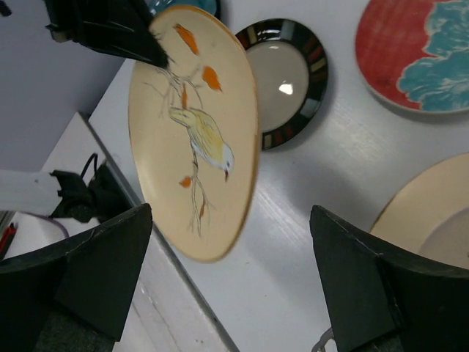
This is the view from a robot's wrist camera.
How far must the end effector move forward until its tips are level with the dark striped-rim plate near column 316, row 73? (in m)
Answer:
0.309 meters
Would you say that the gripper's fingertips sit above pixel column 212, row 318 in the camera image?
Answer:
yes
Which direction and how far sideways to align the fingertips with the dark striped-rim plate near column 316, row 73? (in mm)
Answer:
right 117 millimeters
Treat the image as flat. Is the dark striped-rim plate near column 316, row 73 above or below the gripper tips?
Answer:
above
